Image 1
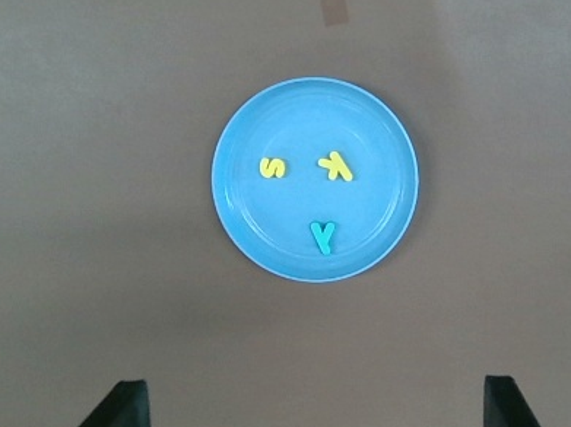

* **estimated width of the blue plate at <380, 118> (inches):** 7.8
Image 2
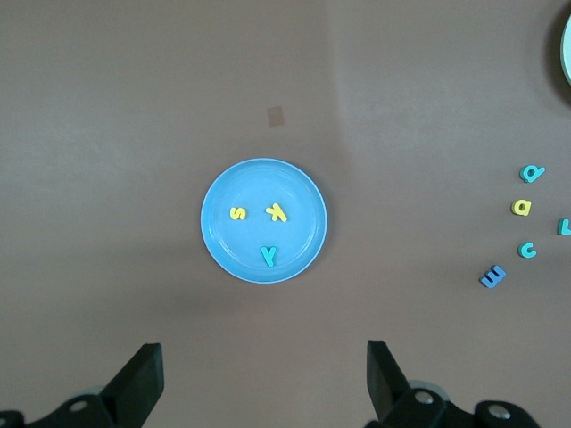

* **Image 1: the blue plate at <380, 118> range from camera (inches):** 21.4
